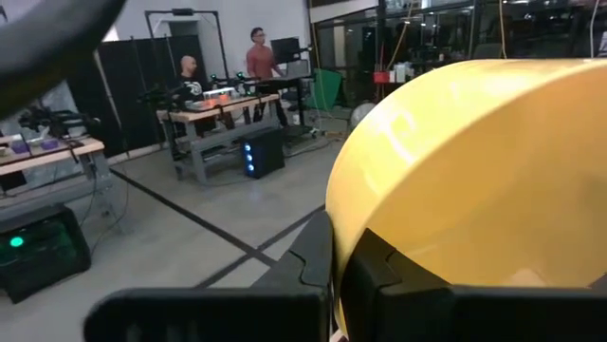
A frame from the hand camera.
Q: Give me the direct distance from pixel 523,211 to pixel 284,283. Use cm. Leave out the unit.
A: 12.0
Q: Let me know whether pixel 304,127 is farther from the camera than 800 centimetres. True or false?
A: false
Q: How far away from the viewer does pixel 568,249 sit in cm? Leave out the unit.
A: 12.5
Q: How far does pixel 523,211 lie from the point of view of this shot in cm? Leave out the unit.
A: 13.0
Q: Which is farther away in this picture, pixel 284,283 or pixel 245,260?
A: pixel 245,260
